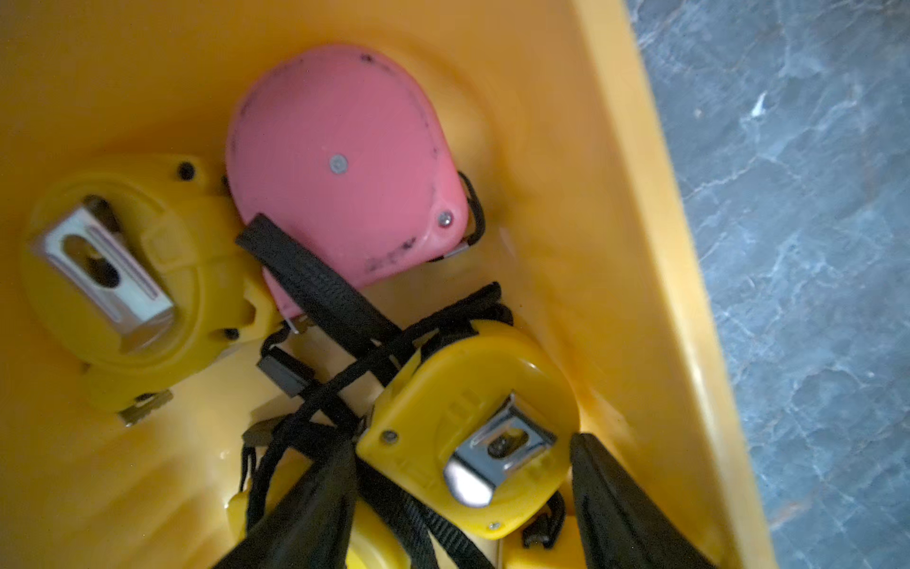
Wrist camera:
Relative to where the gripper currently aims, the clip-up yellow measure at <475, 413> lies 0.2 in right and 0.8 in up.
